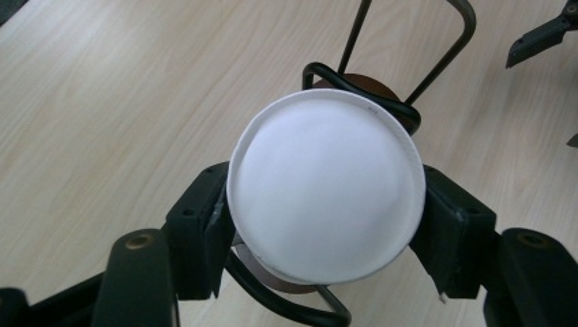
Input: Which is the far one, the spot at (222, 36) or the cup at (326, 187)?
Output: the spot at (222, 36)
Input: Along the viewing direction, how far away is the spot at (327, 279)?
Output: about 7.6 centimeters
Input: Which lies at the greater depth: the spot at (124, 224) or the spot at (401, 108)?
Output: the spot at (124, 224)
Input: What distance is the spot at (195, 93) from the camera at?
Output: about 28.6 centimeters
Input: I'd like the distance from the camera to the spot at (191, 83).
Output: about 28.9 centimeters
